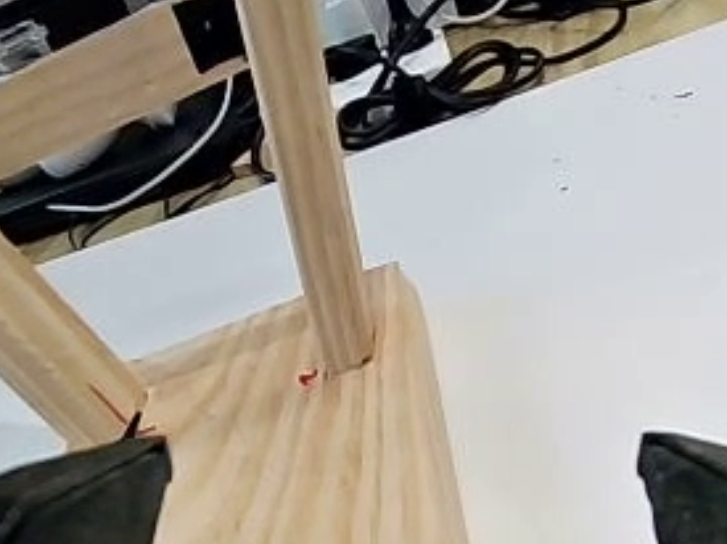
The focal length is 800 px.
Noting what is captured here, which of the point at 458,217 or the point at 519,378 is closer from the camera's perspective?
the point at 519,378

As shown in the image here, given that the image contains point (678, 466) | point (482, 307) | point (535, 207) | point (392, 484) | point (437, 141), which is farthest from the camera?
point (437, 141)

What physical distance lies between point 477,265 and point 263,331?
0.10m

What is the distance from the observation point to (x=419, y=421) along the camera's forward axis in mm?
226

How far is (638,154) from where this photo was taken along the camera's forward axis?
369 mm

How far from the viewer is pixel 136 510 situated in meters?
0.09

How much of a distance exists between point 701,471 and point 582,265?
234 mm

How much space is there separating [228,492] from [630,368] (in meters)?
0.13

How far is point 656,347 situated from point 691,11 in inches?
13.63

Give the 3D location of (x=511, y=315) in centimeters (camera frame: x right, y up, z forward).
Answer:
(5.5, -1.6, 29.8)

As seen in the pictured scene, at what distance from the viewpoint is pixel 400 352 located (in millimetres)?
259

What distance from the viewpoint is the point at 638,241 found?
1.006 feet

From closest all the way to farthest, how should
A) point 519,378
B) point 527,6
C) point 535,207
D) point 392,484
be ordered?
point 392,484 < point 519,378 < point 535,207 < point 527,6

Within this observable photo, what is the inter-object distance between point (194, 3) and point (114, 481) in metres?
0.18

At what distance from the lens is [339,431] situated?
23.5 centimetres

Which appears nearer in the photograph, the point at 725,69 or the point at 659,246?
the point at 659,246

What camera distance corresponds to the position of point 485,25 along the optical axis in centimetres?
66.8

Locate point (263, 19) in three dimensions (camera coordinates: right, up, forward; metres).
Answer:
(-0.026, 0.066, 0.230)

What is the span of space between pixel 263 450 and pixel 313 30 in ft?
0.40

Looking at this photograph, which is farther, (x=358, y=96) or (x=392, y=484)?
(x=358, y=96)

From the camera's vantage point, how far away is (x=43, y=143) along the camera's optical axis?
25.7 centimetres

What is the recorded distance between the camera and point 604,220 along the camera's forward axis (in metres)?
0.33

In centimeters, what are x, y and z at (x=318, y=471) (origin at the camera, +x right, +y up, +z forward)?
(-1.3, -5.7, 22.2)
